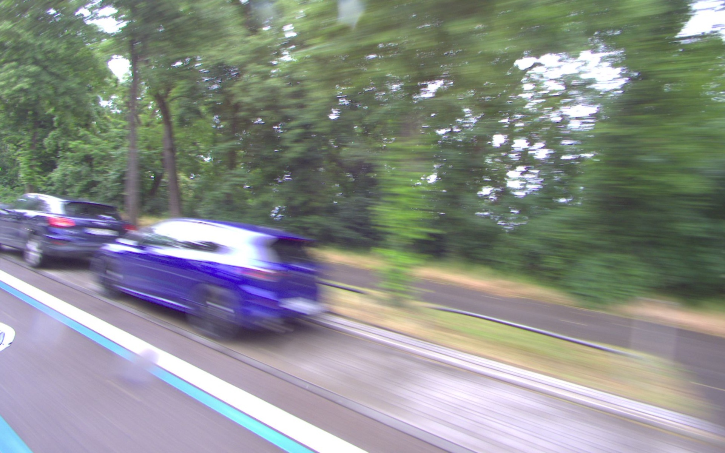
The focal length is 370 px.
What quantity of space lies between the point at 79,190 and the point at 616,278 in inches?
1196

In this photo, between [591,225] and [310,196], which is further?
[310,196]

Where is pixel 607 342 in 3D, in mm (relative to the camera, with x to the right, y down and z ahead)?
(4565, 1914, 6981)

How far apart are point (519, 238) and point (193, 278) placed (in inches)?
459

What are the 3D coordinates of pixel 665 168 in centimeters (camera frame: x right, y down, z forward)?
(624, -136, 772)

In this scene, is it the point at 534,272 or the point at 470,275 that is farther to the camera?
the point at 534,272

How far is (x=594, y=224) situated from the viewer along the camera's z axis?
10.2 meters

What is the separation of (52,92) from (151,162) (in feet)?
21.5

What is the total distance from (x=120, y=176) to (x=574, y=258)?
25.7m

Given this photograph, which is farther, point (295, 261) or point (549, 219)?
point (549, 219)

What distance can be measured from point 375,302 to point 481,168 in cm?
850

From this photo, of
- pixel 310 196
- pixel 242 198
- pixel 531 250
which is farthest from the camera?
pixel 242 198

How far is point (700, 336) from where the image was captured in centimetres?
788

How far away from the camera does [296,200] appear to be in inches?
601

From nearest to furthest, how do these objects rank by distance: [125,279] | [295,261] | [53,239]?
[295,261] < [125,279] < [53,239]

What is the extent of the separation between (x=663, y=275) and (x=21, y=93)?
23923 millimetres

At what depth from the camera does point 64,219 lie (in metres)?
7.65

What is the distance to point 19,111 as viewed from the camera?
1715 centimetres

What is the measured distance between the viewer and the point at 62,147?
2663 cm

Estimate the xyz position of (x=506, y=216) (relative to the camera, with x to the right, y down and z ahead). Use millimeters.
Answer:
(6245, -844, 16341)

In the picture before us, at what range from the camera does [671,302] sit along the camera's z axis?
10035 mm

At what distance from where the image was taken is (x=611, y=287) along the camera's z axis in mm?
9412

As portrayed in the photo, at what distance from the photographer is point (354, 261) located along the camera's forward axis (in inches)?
534
